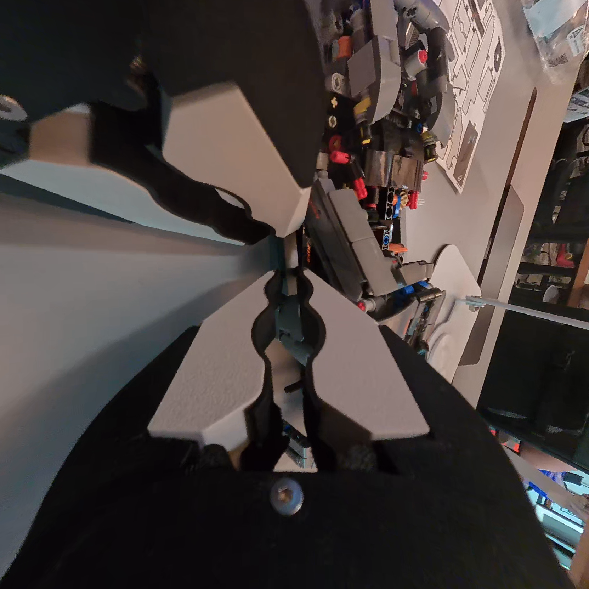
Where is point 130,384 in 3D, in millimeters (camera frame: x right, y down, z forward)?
(-43, 23, 73)

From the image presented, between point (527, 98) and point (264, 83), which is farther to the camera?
point (527, 98)

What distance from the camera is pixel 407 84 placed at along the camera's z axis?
16.1 centimetres

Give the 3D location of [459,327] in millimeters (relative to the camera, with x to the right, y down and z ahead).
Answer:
(207, 42, 361)

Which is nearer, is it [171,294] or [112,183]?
[112,183]

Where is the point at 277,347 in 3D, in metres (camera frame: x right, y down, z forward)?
(-0.011, 0.034, 0.181)

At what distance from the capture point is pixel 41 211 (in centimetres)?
9.7

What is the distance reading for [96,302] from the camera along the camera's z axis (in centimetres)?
11.2

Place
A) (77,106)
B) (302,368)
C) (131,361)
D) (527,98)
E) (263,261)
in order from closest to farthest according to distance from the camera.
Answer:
(77,106), (131,361), (263,261), (302,368), (527,98)

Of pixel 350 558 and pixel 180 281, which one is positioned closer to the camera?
pixel 350 558

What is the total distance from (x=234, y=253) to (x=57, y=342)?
8.2cm

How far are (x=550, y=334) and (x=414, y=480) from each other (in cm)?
117.9

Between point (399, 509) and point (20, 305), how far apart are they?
12.8 cm

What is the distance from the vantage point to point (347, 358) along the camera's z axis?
83 mm

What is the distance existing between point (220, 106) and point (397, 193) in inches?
5.85

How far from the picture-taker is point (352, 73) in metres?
0.14

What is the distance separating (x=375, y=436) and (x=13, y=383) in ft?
0.41

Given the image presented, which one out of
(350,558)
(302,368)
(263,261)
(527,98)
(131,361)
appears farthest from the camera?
(527,98)

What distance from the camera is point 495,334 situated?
496 mm

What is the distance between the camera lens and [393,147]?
0.15 m

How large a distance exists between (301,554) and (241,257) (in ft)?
0.42

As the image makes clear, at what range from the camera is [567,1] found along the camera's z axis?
27.1 centimetres

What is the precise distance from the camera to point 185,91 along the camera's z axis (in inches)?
1.85
